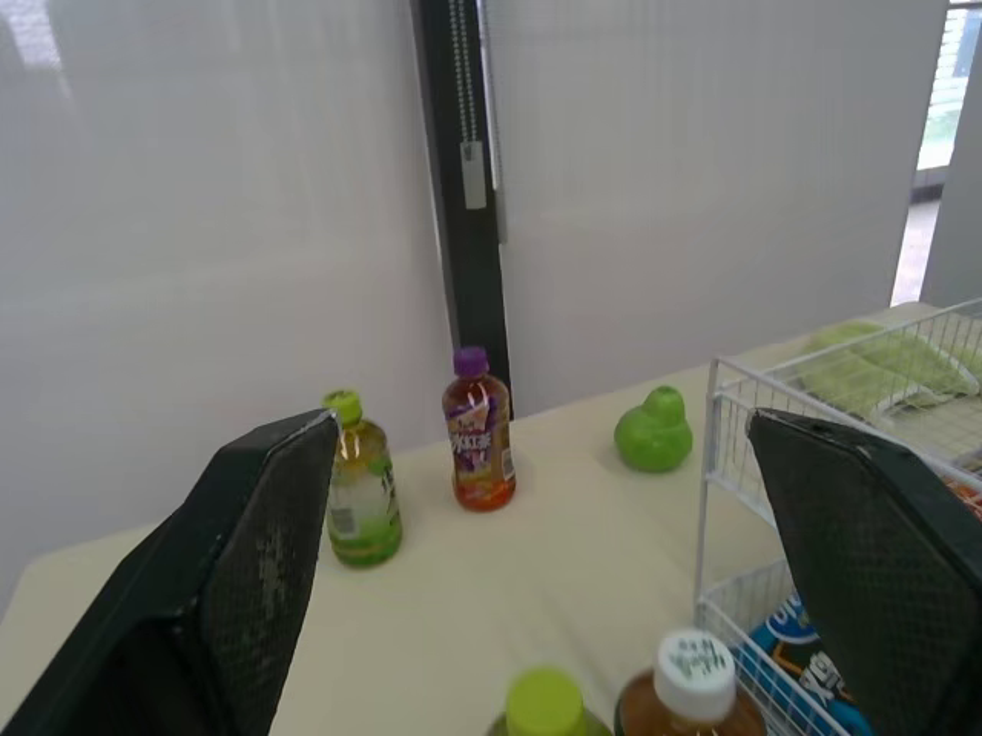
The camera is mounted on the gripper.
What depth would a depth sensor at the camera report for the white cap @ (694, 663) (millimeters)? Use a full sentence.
Looking through the camera, the white cap @ (694, 663) is about 232 mm away.
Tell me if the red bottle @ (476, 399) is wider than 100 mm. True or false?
False
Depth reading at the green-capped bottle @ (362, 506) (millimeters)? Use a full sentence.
The green-capped bottle @ (362, 506) is at a depth of 485 mm.
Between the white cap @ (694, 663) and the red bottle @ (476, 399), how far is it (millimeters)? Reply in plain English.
Straight-line distance, the red bottle @ (476, 399) to the white cap @ (694, 663): 318 mm.
